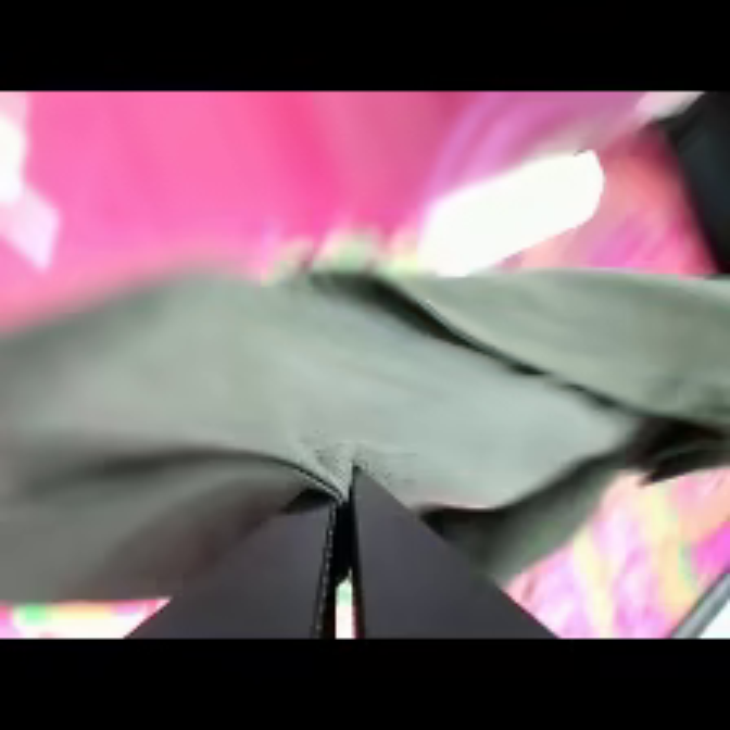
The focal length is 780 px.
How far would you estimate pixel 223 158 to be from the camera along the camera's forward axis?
603mm

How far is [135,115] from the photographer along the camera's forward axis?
573mm

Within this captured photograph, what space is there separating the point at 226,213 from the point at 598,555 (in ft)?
1.46

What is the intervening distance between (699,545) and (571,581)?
0.612 ft

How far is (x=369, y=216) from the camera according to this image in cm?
66.5

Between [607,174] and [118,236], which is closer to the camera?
[118,236]

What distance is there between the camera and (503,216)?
29.47 inches

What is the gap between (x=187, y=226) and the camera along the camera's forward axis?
0.57m

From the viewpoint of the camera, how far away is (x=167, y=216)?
0.56 m

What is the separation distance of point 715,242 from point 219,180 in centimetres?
61.6

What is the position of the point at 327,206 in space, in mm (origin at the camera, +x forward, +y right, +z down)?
(644, -11, -141)

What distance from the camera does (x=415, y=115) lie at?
72.4 cm

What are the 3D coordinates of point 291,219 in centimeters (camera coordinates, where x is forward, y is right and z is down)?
(62.1, -3.9, -12.5)

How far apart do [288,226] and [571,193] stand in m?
0.35

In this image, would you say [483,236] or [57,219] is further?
[483,236]

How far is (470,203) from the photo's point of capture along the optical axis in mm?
732

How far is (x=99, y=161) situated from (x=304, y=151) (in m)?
0.17

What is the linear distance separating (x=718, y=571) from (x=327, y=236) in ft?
1.73

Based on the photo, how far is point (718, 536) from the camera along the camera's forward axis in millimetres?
807

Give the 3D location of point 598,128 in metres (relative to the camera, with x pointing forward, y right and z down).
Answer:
(0.859, 0.283, -0.274)
